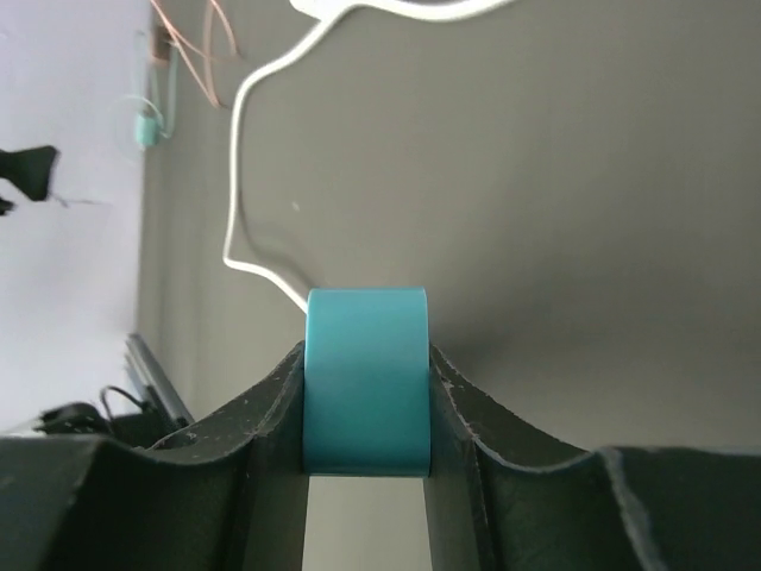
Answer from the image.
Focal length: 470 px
Check the length of the teal charger at pixel (365, 362). (Unit: mm)
~47 millimetres
gripper aperture needed for the teal charger at pixel (365, 362)? (Unit: mm)
~31 millimetres
